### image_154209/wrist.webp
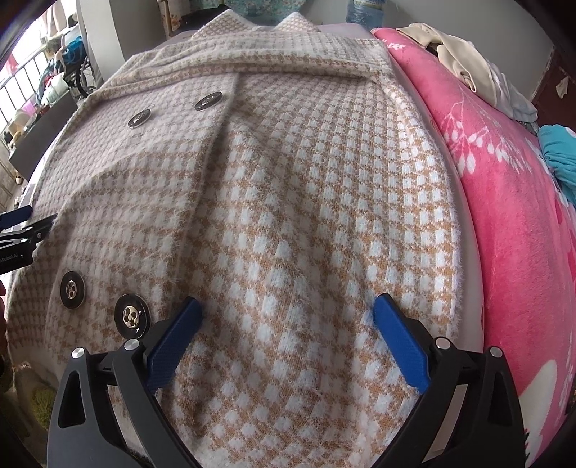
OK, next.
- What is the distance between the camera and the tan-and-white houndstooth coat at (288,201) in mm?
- Close to 125 millimetres.
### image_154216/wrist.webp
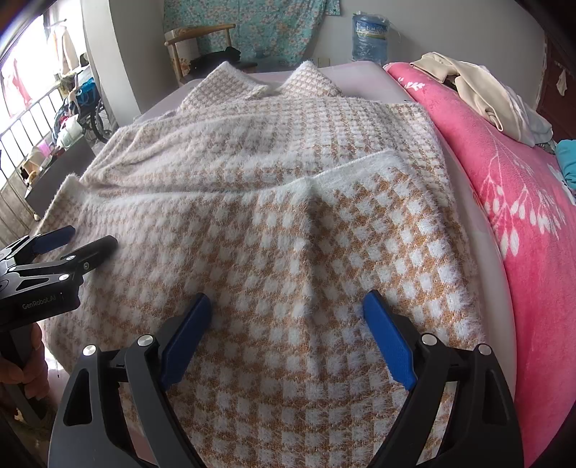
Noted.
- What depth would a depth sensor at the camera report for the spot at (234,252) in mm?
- Close to 126 millimetres.
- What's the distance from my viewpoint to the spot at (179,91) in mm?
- 460 millimetres, roughly.
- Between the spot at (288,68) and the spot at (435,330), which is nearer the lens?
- The spot at (435,330), by the look of it.
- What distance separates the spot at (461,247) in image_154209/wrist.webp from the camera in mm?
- Depth: 118 millimetres.
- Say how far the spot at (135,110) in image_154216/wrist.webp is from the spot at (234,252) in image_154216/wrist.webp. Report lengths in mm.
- About 1656 millimetres apart.
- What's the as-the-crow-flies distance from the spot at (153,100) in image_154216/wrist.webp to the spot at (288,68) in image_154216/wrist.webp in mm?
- I'd say 1017 millimetres.
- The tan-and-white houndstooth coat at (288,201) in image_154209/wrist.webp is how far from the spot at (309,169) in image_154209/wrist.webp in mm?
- roughly 33 millimetres
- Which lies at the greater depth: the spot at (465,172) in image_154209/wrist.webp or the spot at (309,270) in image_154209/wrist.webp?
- The spot at (465,172) in image_154209/wrist.webp lies farther out.
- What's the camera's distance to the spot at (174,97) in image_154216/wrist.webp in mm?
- Its depth is about 434 millimetres.
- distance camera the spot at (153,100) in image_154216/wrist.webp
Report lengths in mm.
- Depth: 1167 millimetres.
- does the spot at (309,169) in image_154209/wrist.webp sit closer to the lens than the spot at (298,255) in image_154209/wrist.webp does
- No
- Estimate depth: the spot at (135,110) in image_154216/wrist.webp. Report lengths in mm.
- Looks like 1080 millimetres.
